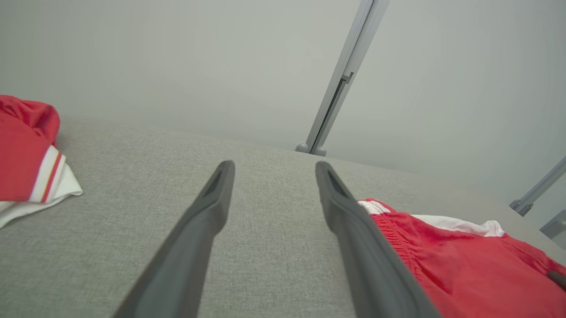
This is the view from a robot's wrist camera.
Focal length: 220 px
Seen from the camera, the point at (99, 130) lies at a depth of 32.3 cm.
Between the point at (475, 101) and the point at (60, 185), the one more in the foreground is the point at (60, 185).
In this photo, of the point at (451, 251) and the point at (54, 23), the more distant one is the point at (54, 23).
